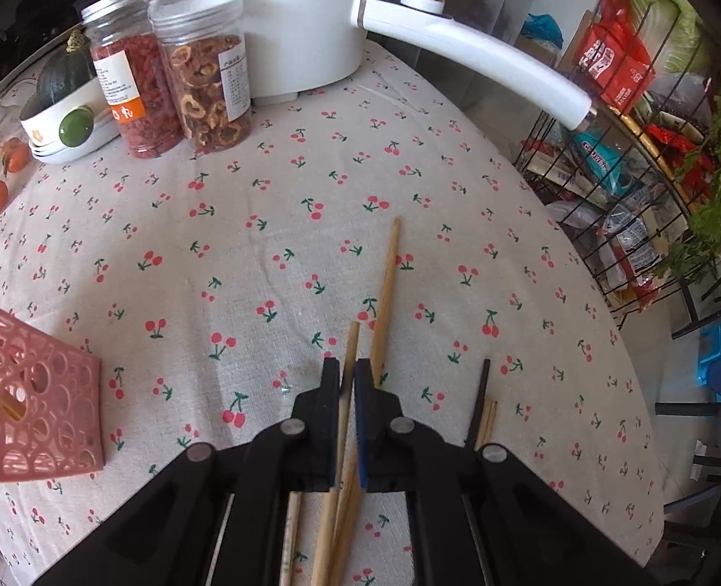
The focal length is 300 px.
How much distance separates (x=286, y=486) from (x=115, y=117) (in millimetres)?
258

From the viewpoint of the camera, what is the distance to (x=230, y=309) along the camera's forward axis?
14.9cm

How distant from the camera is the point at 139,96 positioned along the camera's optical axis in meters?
0.131

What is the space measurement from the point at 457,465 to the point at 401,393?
8.0cm

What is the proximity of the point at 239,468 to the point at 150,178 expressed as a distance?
21.4cm

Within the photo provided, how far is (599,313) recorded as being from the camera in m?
0.183

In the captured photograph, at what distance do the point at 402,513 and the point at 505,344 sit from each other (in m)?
0.112

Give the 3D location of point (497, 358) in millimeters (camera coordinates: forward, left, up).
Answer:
(161, -81, -38)

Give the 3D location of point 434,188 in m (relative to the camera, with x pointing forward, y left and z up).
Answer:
(0.208, -0.055, 0.077)

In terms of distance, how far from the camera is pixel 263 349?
0.144 m

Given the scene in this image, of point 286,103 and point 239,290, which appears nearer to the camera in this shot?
point 239,290

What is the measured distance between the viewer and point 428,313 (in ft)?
0.546

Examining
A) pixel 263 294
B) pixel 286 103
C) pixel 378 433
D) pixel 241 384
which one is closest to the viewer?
pixel 378 433

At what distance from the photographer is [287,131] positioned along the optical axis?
0.691ft

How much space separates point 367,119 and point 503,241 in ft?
0.504

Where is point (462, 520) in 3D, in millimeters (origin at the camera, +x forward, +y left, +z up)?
(45, -21, -46)

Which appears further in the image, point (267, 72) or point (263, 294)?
point (267, 72)

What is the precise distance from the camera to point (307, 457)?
0.067m

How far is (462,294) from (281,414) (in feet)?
0.401

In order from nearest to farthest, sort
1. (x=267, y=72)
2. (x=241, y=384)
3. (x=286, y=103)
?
(x=241, y=384)
(x=267, y=72)
(x=286, y=103)

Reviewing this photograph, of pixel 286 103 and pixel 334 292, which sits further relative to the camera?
pixel 286 103

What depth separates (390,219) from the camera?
0.620ft

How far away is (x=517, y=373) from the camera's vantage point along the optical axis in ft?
0.520
